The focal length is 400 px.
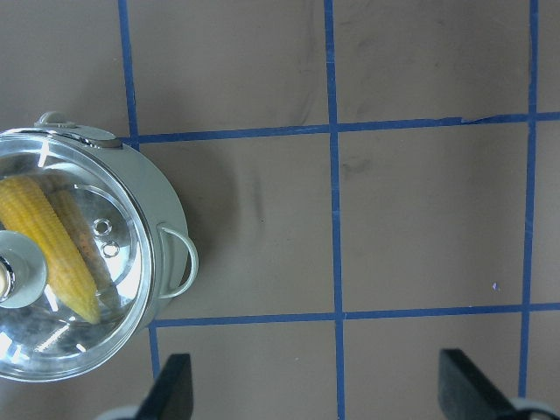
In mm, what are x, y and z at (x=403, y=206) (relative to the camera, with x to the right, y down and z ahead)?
(145, 0, 495)

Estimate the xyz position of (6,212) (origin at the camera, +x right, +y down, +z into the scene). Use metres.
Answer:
(-0.285, 0.005, 0.412)

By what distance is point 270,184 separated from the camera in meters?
0.495

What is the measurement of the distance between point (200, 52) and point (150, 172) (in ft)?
0.517

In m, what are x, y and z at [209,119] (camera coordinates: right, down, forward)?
(-0.091, -0.106, 0.487)

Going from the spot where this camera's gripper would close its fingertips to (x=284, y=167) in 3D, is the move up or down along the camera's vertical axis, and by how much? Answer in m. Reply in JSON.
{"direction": "up", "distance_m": 0.108}

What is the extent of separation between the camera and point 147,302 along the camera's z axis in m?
0.378

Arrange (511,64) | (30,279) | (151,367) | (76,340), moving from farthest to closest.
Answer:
(151,367)
(511,64)
(76,340)
(30,279)

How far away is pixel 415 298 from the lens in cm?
51.1

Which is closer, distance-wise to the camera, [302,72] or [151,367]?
[302,72]

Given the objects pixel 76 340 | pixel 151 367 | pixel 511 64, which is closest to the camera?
pixel 76 340

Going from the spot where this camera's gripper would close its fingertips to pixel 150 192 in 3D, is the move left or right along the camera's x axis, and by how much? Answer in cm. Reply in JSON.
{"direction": "left", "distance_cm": 14.6}

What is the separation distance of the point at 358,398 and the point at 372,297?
5.47 inches

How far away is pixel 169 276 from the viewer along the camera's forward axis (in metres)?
0.406

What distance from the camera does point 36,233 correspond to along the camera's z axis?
41.7cm

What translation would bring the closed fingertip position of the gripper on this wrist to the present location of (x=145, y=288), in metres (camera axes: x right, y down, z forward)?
(-0.142, 0.016, 0.220)

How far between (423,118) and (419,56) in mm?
71

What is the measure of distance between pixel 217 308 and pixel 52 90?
13.19 inches

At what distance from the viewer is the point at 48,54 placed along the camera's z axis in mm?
481

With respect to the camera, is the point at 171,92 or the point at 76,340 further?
the point at 171,92

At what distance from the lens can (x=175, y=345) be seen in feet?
1.733

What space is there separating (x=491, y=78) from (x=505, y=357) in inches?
13.76

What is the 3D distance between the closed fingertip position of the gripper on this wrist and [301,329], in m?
0.374

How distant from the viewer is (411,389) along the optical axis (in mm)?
527

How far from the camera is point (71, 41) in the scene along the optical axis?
1.569 ft

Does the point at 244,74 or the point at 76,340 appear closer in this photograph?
the point at 76,340

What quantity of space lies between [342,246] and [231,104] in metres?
0.220
